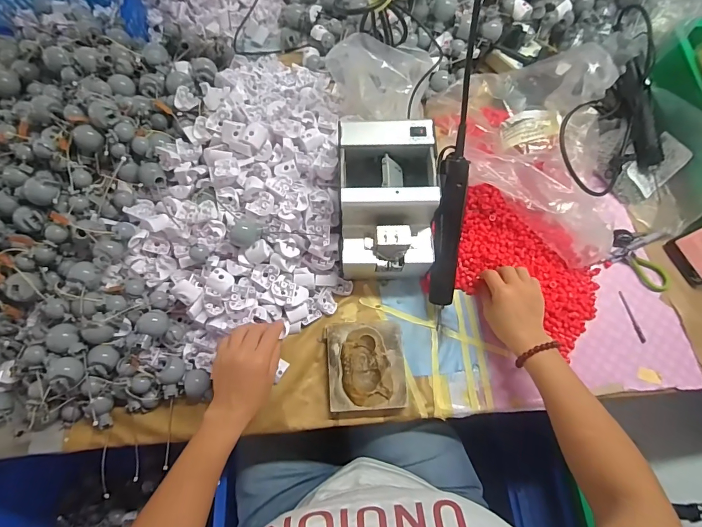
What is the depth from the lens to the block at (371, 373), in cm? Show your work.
Edges: (366, 322), (366, 411)
True span across the line of sight ~ 12.3 cm
Span in the image = 411 - 322 = 89 px
Focal length ~ 390 px
Depth = focal length * true span / span in the image = 390 * 12.3 / 89 = 53.9 cm
